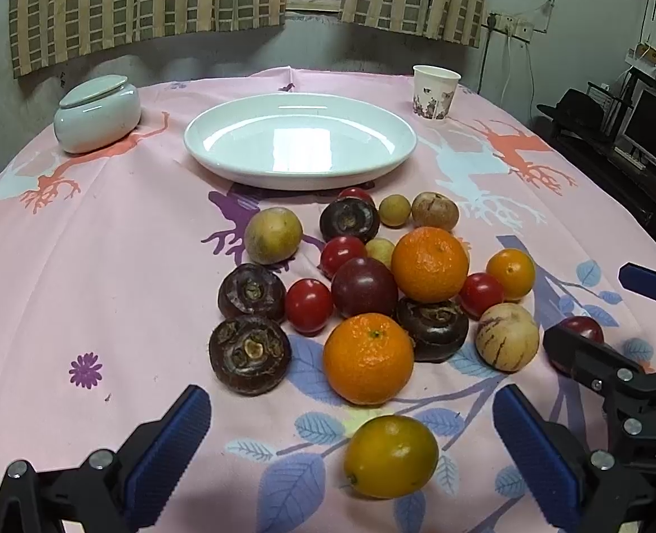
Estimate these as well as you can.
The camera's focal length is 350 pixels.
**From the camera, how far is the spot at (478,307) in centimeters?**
20.6

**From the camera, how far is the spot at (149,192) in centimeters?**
29.9

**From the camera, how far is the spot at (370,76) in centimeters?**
63.4

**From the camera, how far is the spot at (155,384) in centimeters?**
16.8

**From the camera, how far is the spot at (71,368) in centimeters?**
16.5

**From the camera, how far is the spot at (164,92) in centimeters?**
51.5

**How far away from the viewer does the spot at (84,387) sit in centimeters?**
15.8

